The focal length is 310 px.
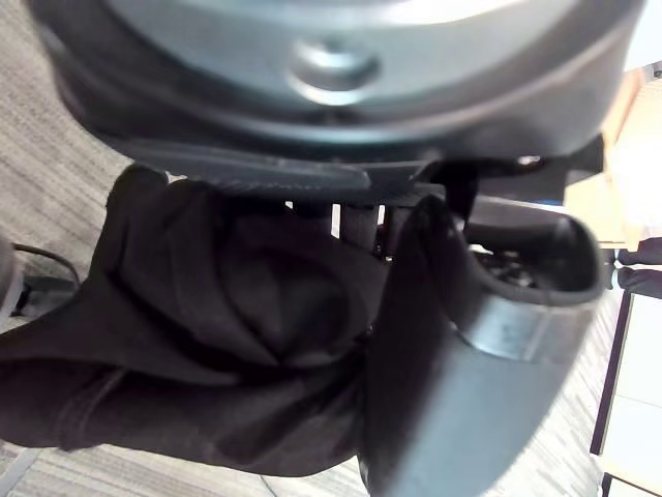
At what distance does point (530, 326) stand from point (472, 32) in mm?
41

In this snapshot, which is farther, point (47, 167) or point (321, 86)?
point (47, 167)

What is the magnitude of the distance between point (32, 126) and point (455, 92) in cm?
68.7

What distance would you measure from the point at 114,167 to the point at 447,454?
67.6cm

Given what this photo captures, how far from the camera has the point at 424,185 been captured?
0.208ft

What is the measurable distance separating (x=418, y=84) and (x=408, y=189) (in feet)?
0.078

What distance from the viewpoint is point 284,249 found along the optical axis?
0.302 ft

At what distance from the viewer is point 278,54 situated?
0.137 ft

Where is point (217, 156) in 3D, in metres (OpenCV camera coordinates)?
(-0.023, -0.020, 0.056)

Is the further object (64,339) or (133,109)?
(64,339)

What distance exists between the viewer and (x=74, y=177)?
1.671ft

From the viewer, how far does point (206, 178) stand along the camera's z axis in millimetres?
65

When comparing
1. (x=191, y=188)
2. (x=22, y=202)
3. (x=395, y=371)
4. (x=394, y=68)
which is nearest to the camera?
(x=394, y=68)

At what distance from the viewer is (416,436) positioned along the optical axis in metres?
0.060

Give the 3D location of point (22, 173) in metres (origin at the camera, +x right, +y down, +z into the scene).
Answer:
(-0.504, -0.144, 0.471)

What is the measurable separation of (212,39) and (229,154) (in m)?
0.018

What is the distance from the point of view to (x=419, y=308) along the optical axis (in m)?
0.056

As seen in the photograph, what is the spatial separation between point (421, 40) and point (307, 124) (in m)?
0.020

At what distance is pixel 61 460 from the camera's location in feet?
1.709

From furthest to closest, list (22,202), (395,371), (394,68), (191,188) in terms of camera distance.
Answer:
(22,202), (191,188), (395,371), (394,68)

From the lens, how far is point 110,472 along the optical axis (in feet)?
1.812

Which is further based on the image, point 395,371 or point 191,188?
point 191,188

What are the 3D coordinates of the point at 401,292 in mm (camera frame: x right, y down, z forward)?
(12, 5, 62)
